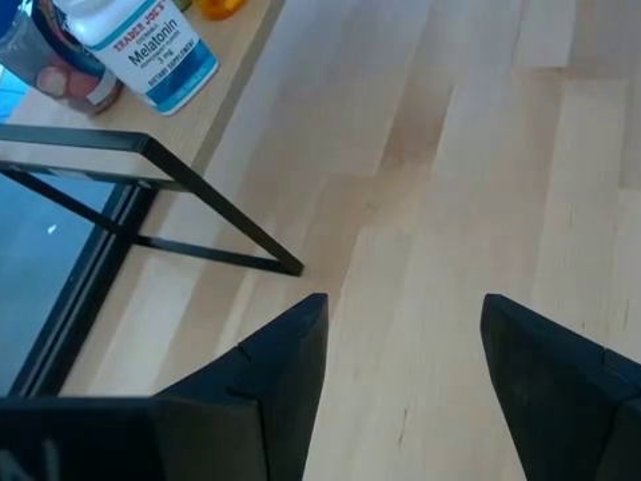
Give me the depth of the spot at pixel x=86, y=167. Roughly is fine. Don't use digits. -> Twenty-six centimetres.
Give me the depth of the spot at pixel x=285, y=115. Roughly is fine. Don't use digits. -> Forty-five centimetres.
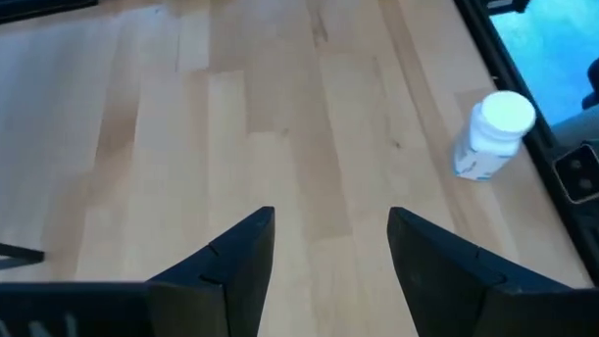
Give me the depth of the spot at pixel x=349, y=34. Roughly is fine. Don't use digits. -> Forty-one centimetres.
Give me the depth of the spot at pixel x=7, y=82. Roughly is fine. Don't use digits. -> Forty-four centimetres.
